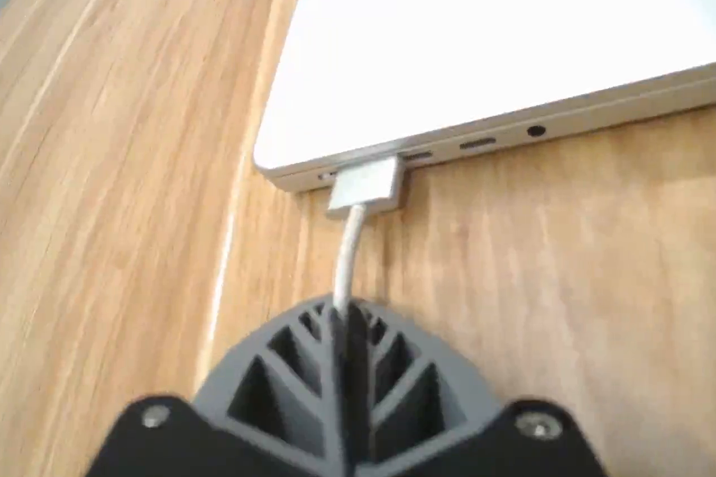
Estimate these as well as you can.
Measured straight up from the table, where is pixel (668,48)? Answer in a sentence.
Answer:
It's 16 millimeters up.
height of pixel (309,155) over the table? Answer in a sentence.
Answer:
Its height is 17 millimeters.
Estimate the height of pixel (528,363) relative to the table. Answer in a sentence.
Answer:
It's 0 millimeters up.
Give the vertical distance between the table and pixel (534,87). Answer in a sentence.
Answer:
Its height is 17 millimeters.
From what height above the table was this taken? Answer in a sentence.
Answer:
It's 102 millimeters up.
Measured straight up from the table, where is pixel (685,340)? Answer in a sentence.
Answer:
It's 0 millimeters up.
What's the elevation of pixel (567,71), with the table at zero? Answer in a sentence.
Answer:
Its height is 17 millimeters.
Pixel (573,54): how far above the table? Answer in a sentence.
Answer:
Its height is 16 millimeters.
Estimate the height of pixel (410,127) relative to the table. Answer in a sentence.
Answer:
Its height is 17 millimeters.
